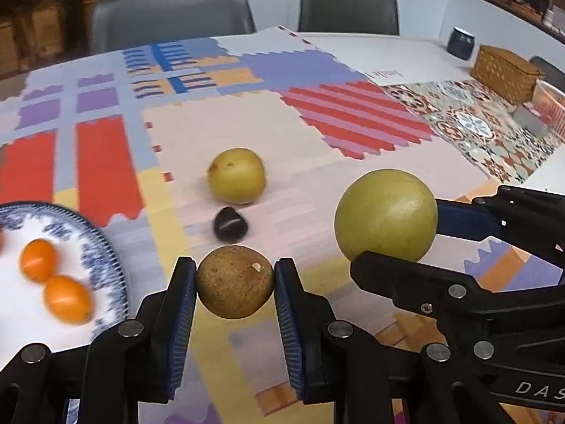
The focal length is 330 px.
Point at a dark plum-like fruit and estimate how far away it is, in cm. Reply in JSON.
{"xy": [230, 223], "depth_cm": 24.7}
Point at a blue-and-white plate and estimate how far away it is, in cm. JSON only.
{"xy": [98, 249], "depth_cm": 23.0}
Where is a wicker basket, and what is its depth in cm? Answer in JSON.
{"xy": [507, 74], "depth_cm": 56.8}
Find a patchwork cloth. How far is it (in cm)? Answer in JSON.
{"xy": [216, 120], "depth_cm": 39.1}
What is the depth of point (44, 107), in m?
0.409
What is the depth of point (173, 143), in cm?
35.3
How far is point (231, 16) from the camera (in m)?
0.682
